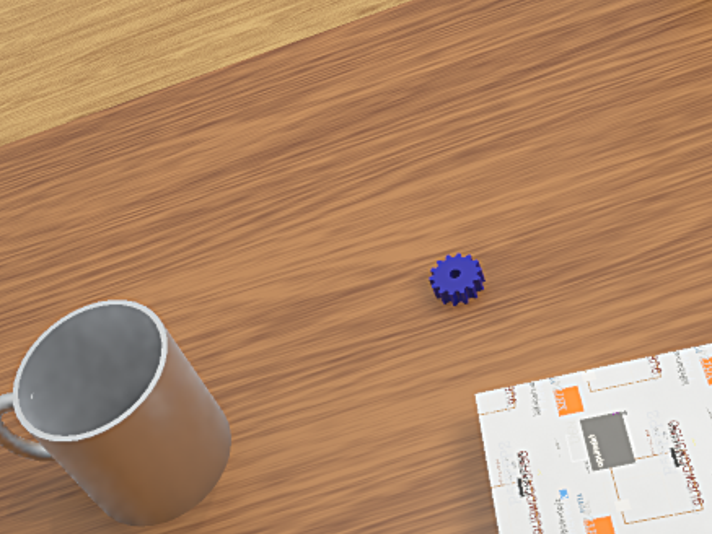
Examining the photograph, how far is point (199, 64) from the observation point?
2202mm

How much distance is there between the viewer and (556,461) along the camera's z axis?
538mm

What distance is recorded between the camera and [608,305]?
2.011 feet

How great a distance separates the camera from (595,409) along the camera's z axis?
1.805ft

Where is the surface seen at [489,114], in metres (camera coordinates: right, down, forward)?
(0.089, -0.102, 0.736)

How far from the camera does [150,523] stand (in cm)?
60.3

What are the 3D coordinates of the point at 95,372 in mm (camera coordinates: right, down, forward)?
(-149, 60, 625)

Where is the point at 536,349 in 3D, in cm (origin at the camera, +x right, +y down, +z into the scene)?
(9.9, 4.5, 60.8)

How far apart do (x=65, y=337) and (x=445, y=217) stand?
0.797ft

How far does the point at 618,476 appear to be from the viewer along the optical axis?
0.53 metres

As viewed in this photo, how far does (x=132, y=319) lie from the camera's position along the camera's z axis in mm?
599

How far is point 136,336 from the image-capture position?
24.10 inches

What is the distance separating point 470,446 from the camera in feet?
1.91
